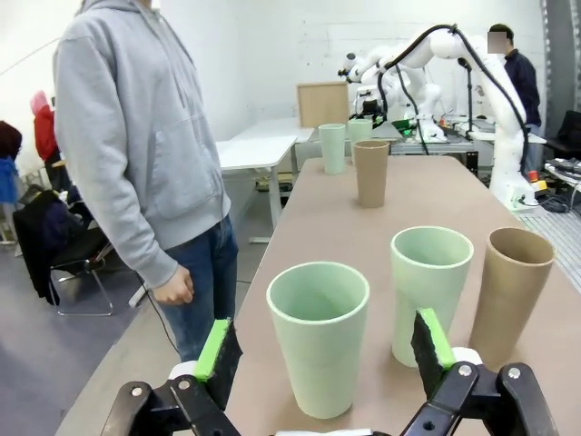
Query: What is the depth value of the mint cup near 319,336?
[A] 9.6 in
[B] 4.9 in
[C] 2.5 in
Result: [A]
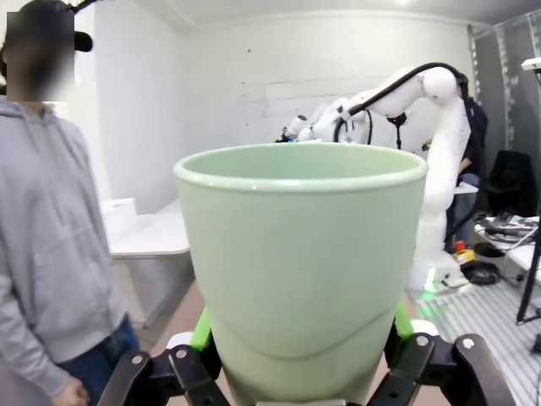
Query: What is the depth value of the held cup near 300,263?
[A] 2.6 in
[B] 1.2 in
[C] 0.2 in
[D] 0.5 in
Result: [A]
